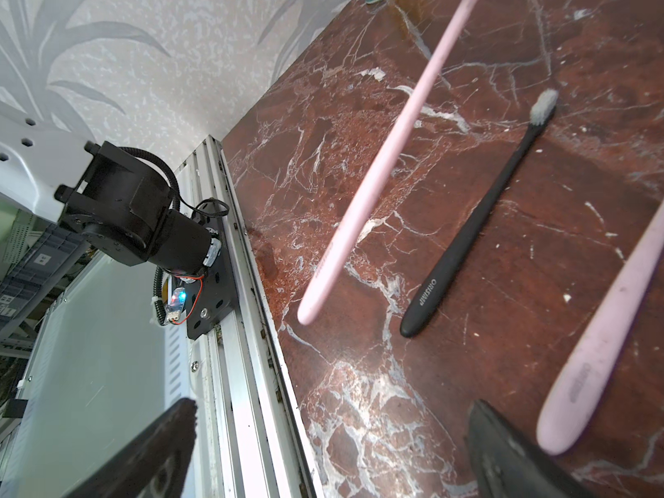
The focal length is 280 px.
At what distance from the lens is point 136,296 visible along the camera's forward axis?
427 mm

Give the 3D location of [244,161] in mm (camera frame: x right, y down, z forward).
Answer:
(-137, -127, 436)

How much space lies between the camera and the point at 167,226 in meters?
0.292

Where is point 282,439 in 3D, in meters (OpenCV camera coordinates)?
(-0.037, 0.132, 0.207)

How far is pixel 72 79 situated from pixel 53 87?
3.1 cm

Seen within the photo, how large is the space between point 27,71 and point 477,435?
2.258ft

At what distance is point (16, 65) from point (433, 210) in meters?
0.633

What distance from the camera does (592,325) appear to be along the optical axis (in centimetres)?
13.7

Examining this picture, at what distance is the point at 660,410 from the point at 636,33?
22.2 cm

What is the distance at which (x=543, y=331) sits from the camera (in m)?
0.151

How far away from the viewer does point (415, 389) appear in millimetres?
172

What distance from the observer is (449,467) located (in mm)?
148

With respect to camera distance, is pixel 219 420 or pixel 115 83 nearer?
pixel 219 420

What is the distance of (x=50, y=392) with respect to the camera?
453 millimetres

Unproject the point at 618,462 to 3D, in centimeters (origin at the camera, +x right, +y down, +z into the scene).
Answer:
(12.1, 8.4, 11.9)

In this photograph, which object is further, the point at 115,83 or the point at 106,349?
the point at 115,83

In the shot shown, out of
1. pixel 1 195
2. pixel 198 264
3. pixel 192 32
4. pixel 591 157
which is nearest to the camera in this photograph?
pixel 591 157

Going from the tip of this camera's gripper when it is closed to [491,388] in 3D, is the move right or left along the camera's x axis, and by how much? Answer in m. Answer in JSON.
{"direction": "right", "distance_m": 0.088}

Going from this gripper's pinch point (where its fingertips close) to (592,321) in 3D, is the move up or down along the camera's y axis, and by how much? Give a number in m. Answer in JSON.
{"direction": "up", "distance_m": 0.018}

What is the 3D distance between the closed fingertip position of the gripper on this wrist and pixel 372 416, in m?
0.100

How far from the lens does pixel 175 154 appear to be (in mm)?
574

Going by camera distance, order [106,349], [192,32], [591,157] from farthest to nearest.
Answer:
[192,32] → [106,349] → [591,157]

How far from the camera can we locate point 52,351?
0.535 m

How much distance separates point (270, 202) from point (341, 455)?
0.845 ft

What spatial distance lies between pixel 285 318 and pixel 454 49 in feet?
0.979

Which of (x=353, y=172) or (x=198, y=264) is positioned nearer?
(x=353, y=172)

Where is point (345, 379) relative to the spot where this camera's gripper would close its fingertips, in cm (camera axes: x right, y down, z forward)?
(1.1, 3.5, 10.4)
